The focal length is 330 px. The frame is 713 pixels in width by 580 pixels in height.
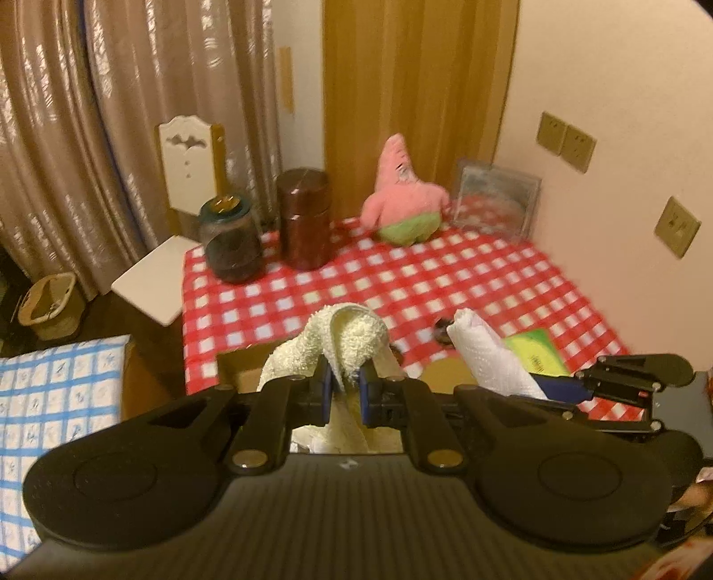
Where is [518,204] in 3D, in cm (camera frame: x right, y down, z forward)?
(42.0, -19.3, 73.2)

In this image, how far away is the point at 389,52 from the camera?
1.882 ft

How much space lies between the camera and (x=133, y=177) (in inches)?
50.07

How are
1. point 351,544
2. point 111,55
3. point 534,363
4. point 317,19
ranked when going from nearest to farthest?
point 351,544 < point 534,363 < point 317,19 < point 111,55

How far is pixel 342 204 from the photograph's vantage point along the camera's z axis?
80.4cm

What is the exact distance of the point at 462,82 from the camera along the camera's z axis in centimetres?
66.6

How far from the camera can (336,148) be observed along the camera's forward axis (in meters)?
0.698

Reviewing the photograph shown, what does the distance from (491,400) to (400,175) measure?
2.255 feet

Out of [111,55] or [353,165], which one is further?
[111,55]

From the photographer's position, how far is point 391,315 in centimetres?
61.8

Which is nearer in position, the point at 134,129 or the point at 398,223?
the point at 398,223

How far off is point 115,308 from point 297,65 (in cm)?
159.6

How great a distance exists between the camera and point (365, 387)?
107 mm

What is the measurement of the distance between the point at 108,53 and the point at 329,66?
1127 millimetres

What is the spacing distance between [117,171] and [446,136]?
1427 millimetres

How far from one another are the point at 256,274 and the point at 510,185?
62.9 centimetres

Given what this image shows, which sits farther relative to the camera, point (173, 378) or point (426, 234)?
point (173, 378)

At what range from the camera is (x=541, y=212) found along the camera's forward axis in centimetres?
74.3

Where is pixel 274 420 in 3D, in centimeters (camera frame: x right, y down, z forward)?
(-1.8, 3.4, 7.6)

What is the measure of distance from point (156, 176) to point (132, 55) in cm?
61.4

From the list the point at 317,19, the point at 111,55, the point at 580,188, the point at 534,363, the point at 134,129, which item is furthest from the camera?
the point at 134,129

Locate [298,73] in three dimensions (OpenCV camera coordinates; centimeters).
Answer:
(-13.5, -56.2, 76.2)

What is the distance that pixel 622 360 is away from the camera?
0.176 m
